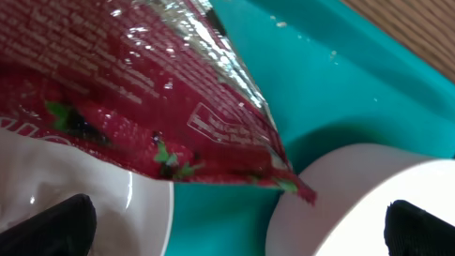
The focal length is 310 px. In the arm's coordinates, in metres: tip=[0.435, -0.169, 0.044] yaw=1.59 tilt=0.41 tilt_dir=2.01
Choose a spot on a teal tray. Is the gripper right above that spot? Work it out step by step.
Teal tray: at (351, 89)
Spot straight below the gripper: (201, 151)
Gap right in the image: about 0.078 m
Gap up in the image: about 0.022 m
Image right, in the arm's axes = (cos(yaw), sin(yaw)) = (cos(1.59), sin(1.59)) = (-0.019, 1.000)
Image up, in the arm's axes = (-sin(yaw), cos(yaw)) = (-1.000, -0.019)
Move = gap right * image right + gap up * image up = 0.078 * (-0.019, 1.000) + 0.022 * (-1.000, -0.019) = (-0.023, 0.078) m
Goal = tip + move = (0.435, -0.169) + (-0.023, 0.078) = (0.412, -0.091) m
Length of the move = sqrt((-0.023)^2 + 0.078^2) = 0.081 m
Lined up (within 0.02 m)? 0.081 >= 0.02, so no
